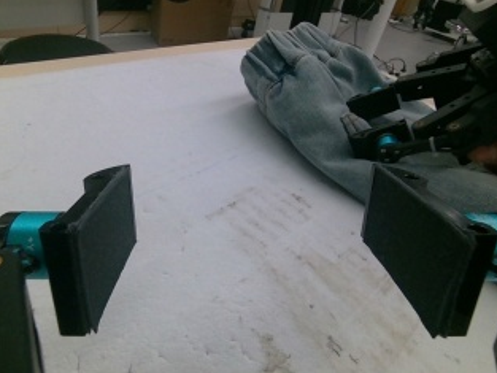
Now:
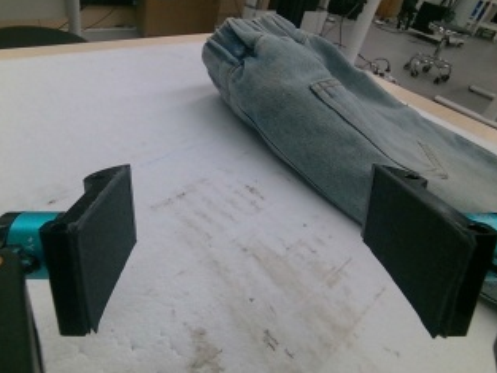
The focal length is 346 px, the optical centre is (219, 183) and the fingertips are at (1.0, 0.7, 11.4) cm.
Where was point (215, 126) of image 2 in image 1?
[254, 135]
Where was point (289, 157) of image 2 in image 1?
[326, 169]
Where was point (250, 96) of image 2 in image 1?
[287, 114]
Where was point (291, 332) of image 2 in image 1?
[353, 338]
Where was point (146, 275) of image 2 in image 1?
[211, 283]
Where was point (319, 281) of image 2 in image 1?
[374, 288]
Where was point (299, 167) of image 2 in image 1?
[336, 178]
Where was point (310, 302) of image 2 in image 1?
[367, 309]
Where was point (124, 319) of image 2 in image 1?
[196, 325]
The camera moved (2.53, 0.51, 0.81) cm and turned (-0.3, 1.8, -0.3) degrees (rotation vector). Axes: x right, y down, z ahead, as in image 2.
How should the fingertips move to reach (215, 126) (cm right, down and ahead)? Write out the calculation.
Same point in image 1: (254, 135)
Lens distortion: small
With the camera's turn undone = (254, 135) rotated by (0.3, -1.8, 0.3) degrees = (243, 133)
Parallax in x = 243 - 215 = 28 px
Pixels from centre = 243 - 219 = 24 px
Depth = (focal length × move right - pixels from centre × move ahead) / parallax = (346 × 2.53 - 24 × 0.81) / 28 = (875.38 - 19.44) / 28 = 855.94 / 28 = 30.6 cm
Right of the camera = (x - centre x) × depth / focal length = (215 - 219) × 30.6 / 346 = -0.4 cm
Down from the camera = (y - centre y) × depth / focal length = (126 - 183) × 30.6 / 346 = -5.0 cm
Offset = (right, down, depth) - fingertips = (-0.4, -5.0, 30.6) - (1.0, 0.7, 11.4) = (-1.4, -5.7, 19.2) cm
Between the fingers? no
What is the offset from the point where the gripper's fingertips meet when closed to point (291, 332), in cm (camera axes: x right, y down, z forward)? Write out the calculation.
Same point in image 1: (353, 338)
Lens distortion: small
With the camera's turn undone = (353, 338) rotated by (0.3, -1.8, 0.3) degrees = (340, 335)
Parallax in x = 340 - 291 = 49 px
Pixels from centre = 340 - 219 = 121 px
Depth = (focal length × move right - pixels from centre × move ahead) / parallax = (346 × 2.53 - 121 × 0.81) / 49 = (875.38 - 98.01) / 49 = 777.37 / 49 = 15.9 cm
Right of the camera = (x - centre x) × depth / focal length = (291 - 219) × 15.9 / 346 = 3.3 cm
Down from the camera = (y - centre y) × depth / focal length = (332 - 183) × 15.9 / 346 = 6.8 cm
Offset = (right, down, depth) - fingertips = (3.3, 6.8, 15.9) - (1.0, 0.7, 11.4) = (2.3, 6.1, 4.5) cm
Between the fingers? no
